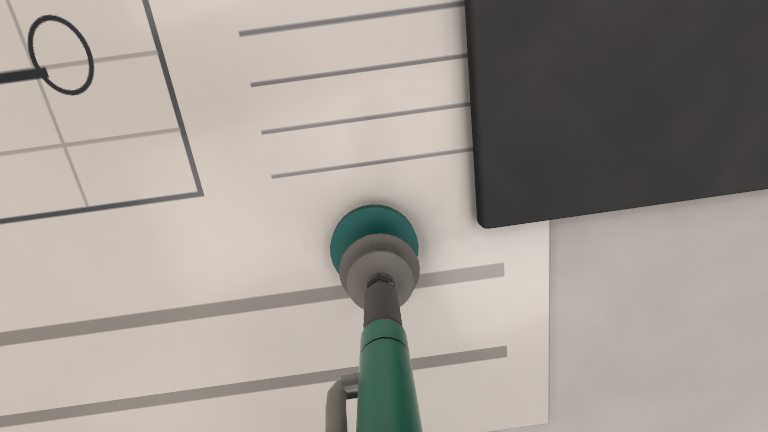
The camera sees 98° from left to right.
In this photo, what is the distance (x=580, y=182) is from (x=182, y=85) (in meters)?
0.236

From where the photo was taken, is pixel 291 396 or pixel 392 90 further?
pixel 291 396

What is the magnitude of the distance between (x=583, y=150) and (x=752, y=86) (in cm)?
9.9

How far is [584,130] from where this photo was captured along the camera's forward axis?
0.630 ft

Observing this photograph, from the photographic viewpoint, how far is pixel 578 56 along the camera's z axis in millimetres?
181

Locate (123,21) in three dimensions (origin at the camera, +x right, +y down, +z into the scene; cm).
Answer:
(-13.9, -10.4, 18.0)

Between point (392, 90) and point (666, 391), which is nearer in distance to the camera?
point (392, 90)

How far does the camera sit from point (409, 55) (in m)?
0.190

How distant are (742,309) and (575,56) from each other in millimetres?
234

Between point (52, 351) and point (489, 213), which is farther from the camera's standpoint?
point (52, 351)

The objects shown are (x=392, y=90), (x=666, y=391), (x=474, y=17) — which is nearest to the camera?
(x=474, y=17)

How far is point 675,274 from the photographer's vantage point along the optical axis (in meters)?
0.239

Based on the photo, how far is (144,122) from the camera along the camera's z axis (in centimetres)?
19.4

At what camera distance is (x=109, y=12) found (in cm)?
17.9

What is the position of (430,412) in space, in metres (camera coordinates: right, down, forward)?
(0.036, 0.151, 0.260)

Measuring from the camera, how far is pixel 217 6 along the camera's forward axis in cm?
18.0

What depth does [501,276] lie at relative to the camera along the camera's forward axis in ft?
0.756

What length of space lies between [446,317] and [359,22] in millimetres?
194

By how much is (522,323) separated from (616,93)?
0.157m

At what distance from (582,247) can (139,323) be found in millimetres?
306

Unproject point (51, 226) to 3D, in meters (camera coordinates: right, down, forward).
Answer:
(-0.206, 0.006, 0.209)

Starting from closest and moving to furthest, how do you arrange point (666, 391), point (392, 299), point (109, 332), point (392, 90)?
point (392, 299), point (392, 90), point (109, 332), point (666, 391)

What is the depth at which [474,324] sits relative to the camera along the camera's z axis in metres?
0.240
